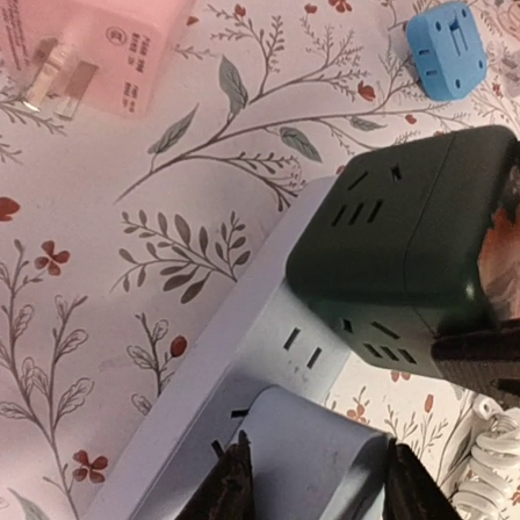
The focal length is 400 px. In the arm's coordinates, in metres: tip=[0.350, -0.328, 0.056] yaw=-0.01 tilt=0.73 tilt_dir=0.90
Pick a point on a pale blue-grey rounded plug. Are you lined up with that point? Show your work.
Pale blue-grey rounded plug: pixel (310, 435)
Where the gripper would land if it went straight down: (318, 462)
Error right in the image: about -0.002 m
Error up in the image: about 0.008 m
Image right, in the arm's axes = (cos(yaw), sin(yaw)) = (cos(-0.01), sin(-0.01)) = (1.000, -0.010)
Image up, in the arm's axes = (-sin(yaw), cos(yaw)) = (0.010, 1.000)
Move = error right * image right + error up * image up = -0.002 * (1.000, -0.010) + 0.008 * (0.010, 1.000) = (-0.002, 0.008) m
Target = tip + move = (0.350, -0.328) + (-0.002, 0.008) = (0.348, -0.320) m
Distance to move = sqrt((-0.002)^2 + 0.008^2) = 0.008 m
Lined up (within 0.02 m)? 0.008 < 0.02, so yes
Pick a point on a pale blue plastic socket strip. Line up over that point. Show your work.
Pale blue plastic socket strip: pixel (209, 384)
Where the gripper would land if it went straight down: (318, 462)
Error right in the image: about -0.022 m
Error up in the image: about 0.018 m
Image right, in the arm's axes = (cos(yaw), sin(yaw)) = (cos(-0.01), sin(-0.01)) = (1.000, -0.010)
Image up, in the arm's axes = (-sin(yaw), cos(yaw)) = (0.010, 1.000)
Move = error right * image right + error up * image up = -0.022 * (1.000, -0.010) + 0.018 * (0.010, 1.000) = (-0.022, 0.018) m
Target = tip + move = (0.350, -0.328) + (-0.022, 0.018) = (0.328, -0.310) m
Distance to move = sqrt((-0.022)^2 + 0.018^2) = 0.028 m
Already lined up (within 0.02 m)? 0.028 >= 0.02, so no
